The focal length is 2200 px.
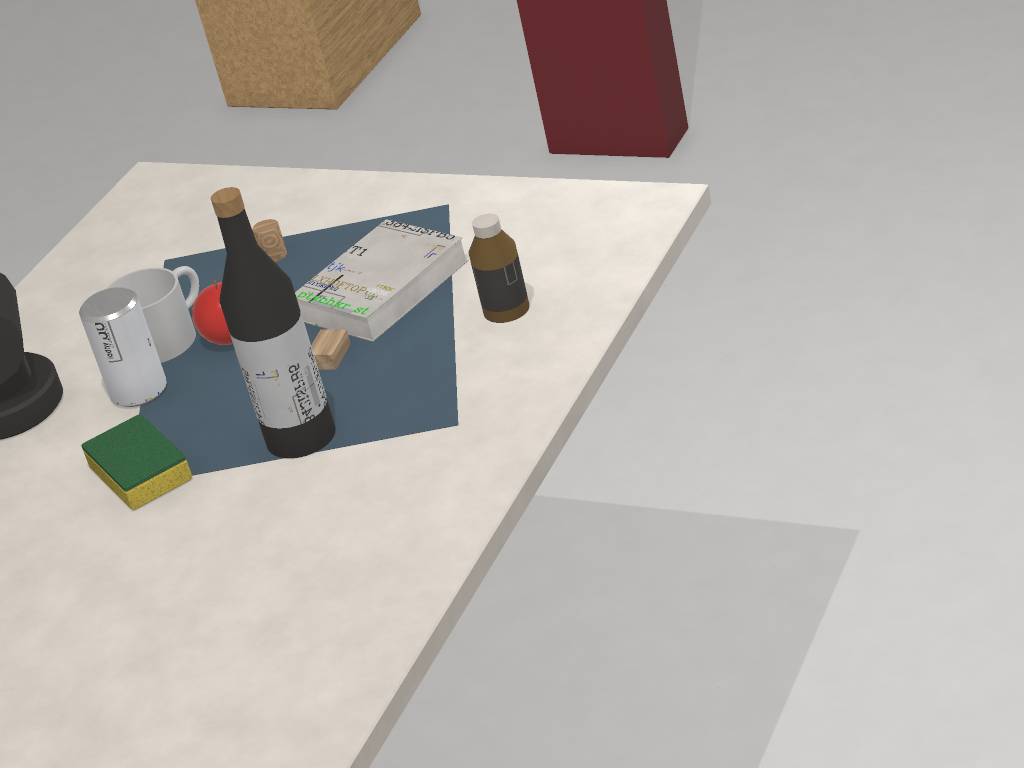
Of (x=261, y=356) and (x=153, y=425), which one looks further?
(x=153, y=425)

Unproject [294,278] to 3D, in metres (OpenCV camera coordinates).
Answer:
(-0.259, -0.125, 2.621)

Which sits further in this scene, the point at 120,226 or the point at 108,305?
the point at 120,226

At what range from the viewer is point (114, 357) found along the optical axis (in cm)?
241.8

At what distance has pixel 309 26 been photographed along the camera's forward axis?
4789 mm

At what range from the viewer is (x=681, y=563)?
3.40m

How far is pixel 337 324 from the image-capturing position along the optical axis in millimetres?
2500

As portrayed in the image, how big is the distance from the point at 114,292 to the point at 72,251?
382 mm

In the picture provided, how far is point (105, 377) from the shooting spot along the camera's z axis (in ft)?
8.02

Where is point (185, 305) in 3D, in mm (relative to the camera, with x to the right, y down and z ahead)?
(-375, -90, 2534)

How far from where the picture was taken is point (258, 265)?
7.244 feet

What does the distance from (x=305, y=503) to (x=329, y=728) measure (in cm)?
34.2

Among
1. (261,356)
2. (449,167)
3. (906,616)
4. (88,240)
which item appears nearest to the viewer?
(261,356)

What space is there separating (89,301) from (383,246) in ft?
1.17

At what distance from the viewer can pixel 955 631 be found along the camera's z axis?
315.4 centimetres

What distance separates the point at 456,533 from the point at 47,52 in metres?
3.63

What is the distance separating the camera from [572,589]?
339.7 centimetres
